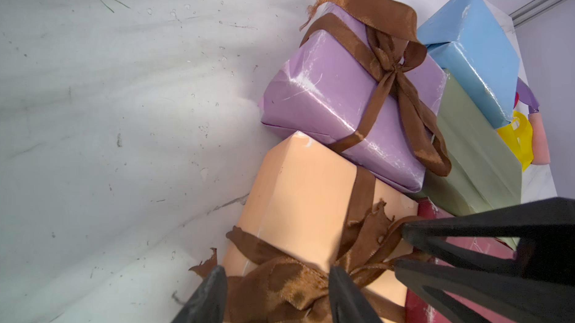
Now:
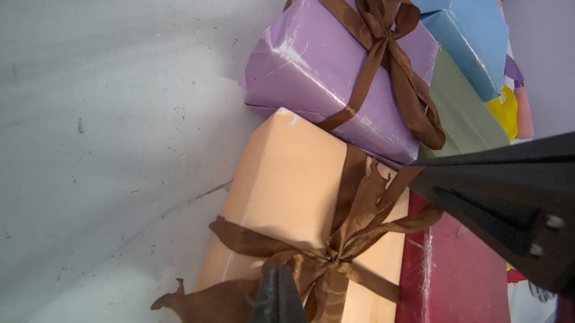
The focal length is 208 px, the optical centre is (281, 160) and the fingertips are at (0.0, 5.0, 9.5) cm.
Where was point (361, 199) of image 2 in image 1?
[366, 233]
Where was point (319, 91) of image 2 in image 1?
[331, 117]
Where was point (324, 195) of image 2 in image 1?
[335, 216]
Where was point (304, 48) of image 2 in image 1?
[318, 79]
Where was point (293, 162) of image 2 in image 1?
[307, 181]
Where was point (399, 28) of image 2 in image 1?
[407, 62]
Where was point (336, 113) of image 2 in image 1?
[345, 137]
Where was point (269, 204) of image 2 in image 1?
[283, 219]
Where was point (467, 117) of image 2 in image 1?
[476, 143]
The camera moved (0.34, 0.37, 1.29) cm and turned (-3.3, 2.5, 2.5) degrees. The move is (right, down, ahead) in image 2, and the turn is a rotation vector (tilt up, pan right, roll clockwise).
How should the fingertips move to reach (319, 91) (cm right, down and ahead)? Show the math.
Match in image 1: (331, 117)
Lens distortion: small, but non-square pixels can throw off triangulation
Depth by eye ≈ 13.1 cm
Right of the camera ≈ 2.4 cm
Down from the camera ≈ -4.1 cm
From the fingertips = (right, down, depth) - fingertips = (2.4, -4.1, 13.1) - (0.0, 5.0, 9.5) = (2.4, -9.1, 3.6) cm
Is that point where the fingertips would close? no
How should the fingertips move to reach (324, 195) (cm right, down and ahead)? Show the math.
Match in image 1: (335, 216)
Lens distortion: small
With the camera's turn undone = (335, 216) rotated by (3.3, -2.5, -2.5) degrees = (327, 201)
Shift in y = 201 - 195 = 6 px, too small to triangulate
Depth by eye ≈ 13.3 cm
Right of the camera = (x - centre x) × depth / focal length = (324 - 281) × 13.3 / 208 = 2.7 cm
Down from the camera = (y - centre y) × depth / focal length = (195 - 160) × 13.3 / 208 = 2.2 cm
From the fingertips = (right, down, depth) - fingertips = (2.7, 2.2, 13.3) - (0.0, 5.0, 9.5) = (2.7, -2.8, 3.8) cm
Is that point where the fingertips would close? no
